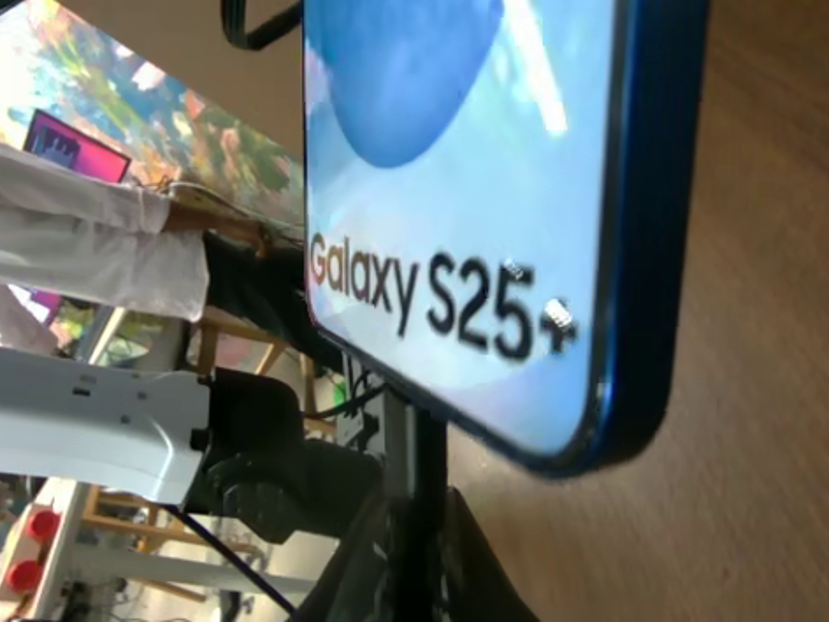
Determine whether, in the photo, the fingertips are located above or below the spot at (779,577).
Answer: Above.
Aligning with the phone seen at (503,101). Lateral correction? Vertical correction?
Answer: Right by 0.3 inches, then up by 2.6 inches.
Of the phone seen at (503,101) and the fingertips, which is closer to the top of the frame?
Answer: The phone seen at (503,101).
